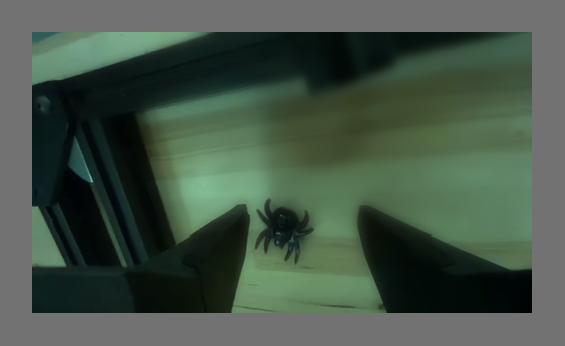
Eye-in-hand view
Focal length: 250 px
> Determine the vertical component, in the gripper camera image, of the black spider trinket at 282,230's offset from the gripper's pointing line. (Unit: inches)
0.4 down
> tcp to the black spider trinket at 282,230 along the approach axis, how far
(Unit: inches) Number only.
0.2
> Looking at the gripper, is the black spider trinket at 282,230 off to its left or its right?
left
